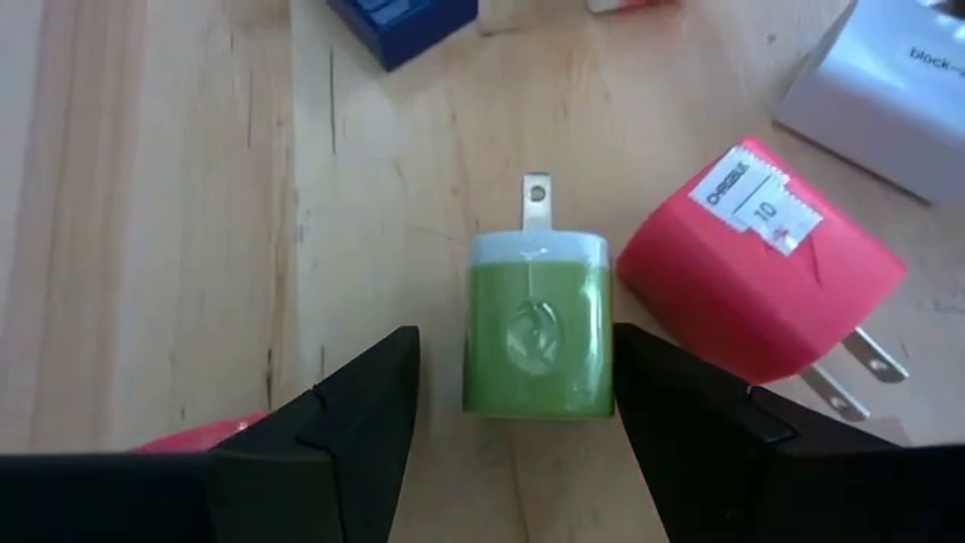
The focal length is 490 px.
What left/right and up/down correction puts the white charger block at (872, 103) dead ahead of the jaws? Use a full sentence.
The end effector points straight at the white charger block at (872, 103) after shifting 8.2cm to the right and 5.3cm up.
Checking: how far is the white charger block at (872, 103) from my camera right now? Use a full sentence.
In this image, the depth of the white charger block at (872, 103) is roughly 11.5cm.
